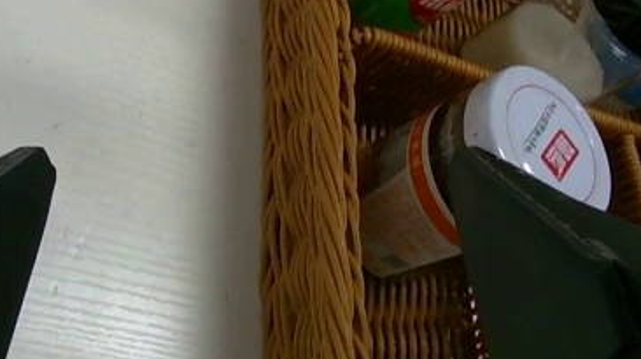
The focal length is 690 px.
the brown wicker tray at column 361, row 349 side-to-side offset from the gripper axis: 33 mm to the right
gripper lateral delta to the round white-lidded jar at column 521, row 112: 91 mm to the right
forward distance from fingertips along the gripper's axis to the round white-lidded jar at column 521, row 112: 60 mm
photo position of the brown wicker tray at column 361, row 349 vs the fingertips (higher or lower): lower
